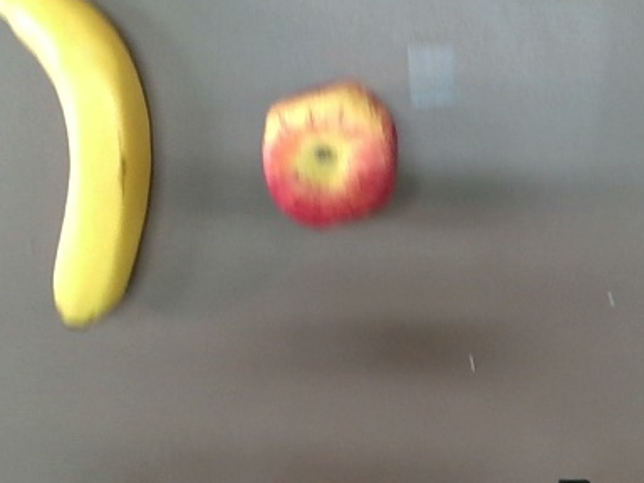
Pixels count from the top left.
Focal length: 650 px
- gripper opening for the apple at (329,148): 6.3 cm
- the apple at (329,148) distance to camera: 30.3 cm
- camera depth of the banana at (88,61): 32.2 cm
